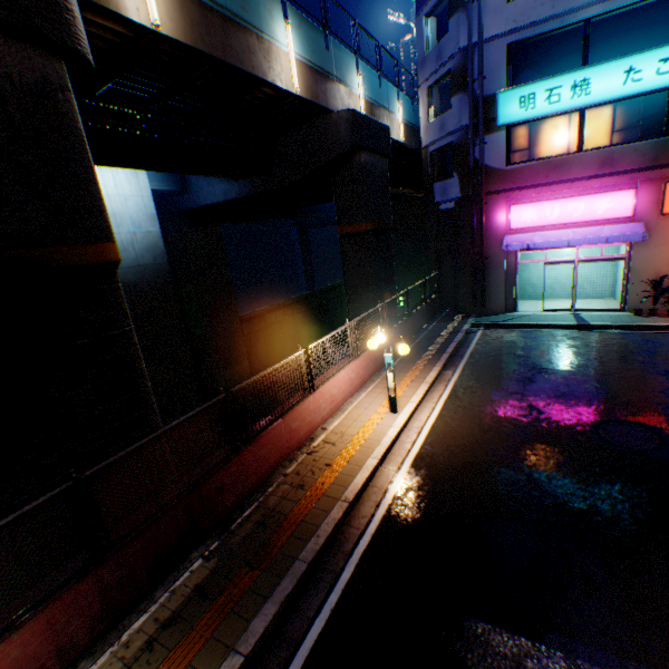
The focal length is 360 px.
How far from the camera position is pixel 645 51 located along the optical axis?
12.7 meters

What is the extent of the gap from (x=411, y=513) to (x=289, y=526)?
2201 mm

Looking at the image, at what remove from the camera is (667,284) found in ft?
47.4

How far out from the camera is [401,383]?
1134 cm

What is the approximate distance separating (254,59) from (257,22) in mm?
1020

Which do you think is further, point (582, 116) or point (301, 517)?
point (582, 116)

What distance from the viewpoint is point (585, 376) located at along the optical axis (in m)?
10.6

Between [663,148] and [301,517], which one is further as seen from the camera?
[663,148]

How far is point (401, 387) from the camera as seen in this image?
11000 millimetres

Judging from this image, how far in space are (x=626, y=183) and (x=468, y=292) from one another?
747 centimetres

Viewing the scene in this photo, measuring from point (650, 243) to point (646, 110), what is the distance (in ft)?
16.6

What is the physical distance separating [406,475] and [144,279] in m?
15.0

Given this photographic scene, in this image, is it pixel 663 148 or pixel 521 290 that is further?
pixel 521 290

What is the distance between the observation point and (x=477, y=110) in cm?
1579

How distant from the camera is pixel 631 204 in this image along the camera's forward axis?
557 inches

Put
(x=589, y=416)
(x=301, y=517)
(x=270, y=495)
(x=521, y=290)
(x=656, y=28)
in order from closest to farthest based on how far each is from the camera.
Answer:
(x=301, y=517) < (x=270, y=495) < (x=589, y=416) < (x=656, y=28) < (x=521, y=290)

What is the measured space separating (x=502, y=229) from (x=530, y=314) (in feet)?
14.1

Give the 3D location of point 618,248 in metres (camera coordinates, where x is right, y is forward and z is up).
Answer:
(13.98, 17.29, 4.21)

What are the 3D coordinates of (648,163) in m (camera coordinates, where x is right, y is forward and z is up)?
(12.07, 13.52, 6.54)

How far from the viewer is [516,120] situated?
49.6 feet

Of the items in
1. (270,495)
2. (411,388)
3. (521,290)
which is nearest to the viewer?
(270,495)

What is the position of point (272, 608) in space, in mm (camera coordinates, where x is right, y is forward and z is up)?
(-838, 4841, -3751)

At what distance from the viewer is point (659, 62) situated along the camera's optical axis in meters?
12.6
